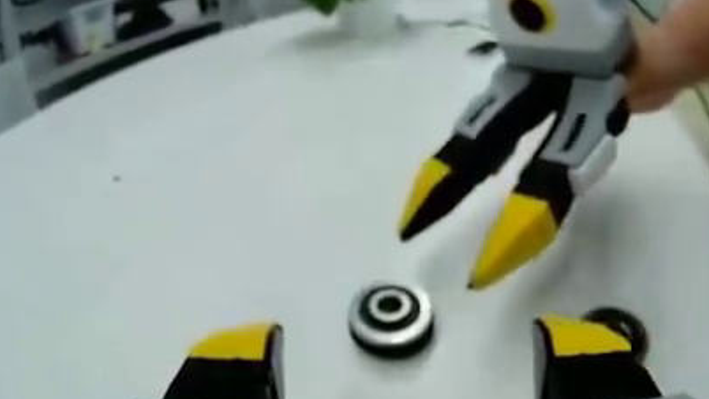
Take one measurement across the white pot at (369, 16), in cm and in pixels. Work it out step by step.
True span ≈ 13.6 cm
Opposite edges: (340, 27), (397, 8)
Span in pixels = √((397 - 340)² + (27 - 8)²) = 60 px
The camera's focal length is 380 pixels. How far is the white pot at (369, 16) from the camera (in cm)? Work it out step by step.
Distance = focal length · true span / span in pixels = 380 · 13.6 / 60 = 86.1 cm
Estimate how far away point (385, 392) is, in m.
0.15
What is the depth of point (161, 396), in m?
0.13
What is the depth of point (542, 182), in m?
0.17
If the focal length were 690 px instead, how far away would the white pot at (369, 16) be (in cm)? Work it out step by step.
Distance = focal length · true span / span in pixels = 690 · 13.6 / 60 = 156.4 cm
